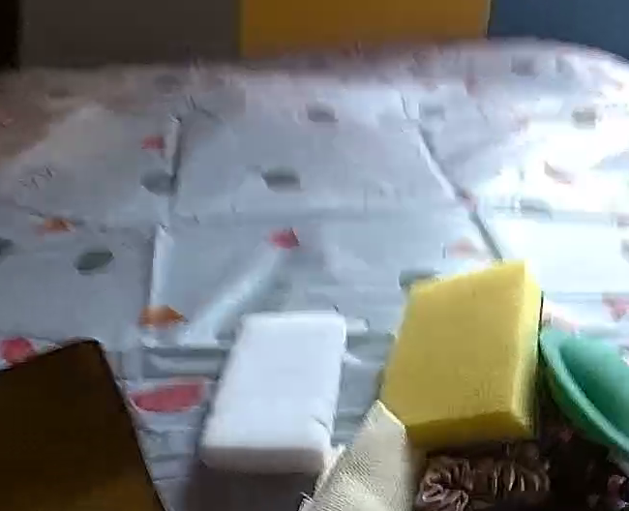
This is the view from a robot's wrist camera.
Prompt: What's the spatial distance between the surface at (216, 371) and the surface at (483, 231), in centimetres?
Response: 23.3

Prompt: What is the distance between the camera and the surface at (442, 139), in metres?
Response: 0.591

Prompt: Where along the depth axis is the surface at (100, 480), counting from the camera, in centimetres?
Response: 25.3

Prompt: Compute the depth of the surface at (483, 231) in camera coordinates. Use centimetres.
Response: 43.9

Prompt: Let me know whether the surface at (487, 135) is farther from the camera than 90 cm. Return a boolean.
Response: false

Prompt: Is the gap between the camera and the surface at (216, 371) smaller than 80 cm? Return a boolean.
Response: true

